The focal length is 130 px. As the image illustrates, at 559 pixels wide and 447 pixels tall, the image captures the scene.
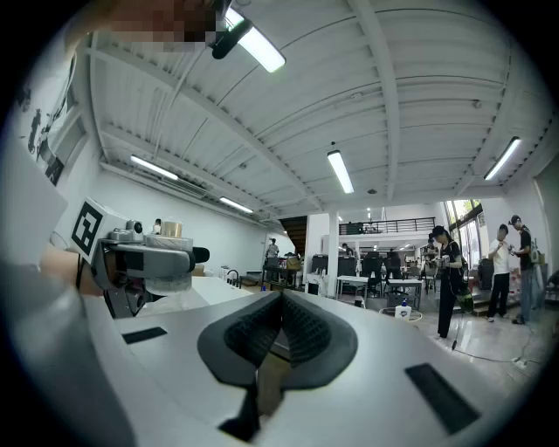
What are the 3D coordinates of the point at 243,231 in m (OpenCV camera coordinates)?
(-1.723, 0.315, 5.936)

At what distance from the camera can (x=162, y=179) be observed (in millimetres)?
2955

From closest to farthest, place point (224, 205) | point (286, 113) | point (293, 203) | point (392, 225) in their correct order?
point (286, 113) < point (293, 203) < point (224, 205) < point (392, 225)

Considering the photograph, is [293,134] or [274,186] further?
[274,186]

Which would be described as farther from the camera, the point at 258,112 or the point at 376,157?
the point at 376,157

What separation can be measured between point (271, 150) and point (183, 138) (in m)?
1.759

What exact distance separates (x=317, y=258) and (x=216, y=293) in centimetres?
317.1

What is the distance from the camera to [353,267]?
3.420 metres

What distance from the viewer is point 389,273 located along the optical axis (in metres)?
2.769

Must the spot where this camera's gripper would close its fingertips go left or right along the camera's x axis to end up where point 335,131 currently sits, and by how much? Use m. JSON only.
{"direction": "right", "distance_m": 0.846}

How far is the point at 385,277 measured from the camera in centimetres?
304.3

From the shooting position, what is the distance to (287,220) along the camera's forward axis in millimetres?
5483

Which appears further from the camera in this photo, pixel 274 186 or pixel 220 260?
pixel 220 260

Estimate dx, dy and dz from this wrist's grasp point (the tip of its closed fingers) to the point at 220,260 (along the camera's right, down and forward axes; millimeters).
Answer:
(-2458, 1408, 4943)

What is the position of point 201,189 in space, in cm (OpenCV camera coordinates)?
(-251.3, -111.2, 375.3)

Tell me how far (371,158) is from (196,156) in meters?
3.644

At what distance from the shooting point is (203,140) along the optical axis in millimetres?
2045

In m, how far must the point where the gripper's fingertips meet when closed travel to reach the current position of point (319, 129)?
2.280

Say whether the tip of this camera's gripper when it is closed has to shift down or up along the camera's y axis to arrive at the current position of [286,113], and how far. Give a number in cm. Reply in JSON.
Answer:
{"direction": "up", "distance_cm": 161.5}

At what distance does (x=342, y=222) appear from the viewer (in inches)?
373.63

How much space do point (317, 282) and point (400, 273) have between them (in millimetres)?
2134

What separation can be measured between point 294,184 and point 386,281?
345.3cm

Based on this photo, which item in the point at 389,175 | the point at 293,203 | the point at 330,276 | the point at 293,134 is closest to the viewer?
the point at 293,134

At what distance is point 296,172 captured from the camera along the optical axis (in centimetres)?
283.8

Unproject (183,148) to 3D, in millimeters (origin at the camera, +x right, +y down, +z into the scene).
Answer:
(-2085, -1640, 2241)

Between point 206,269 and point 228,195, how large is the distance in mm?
2917

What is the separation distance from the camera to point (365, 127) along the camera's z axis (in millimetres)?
1480
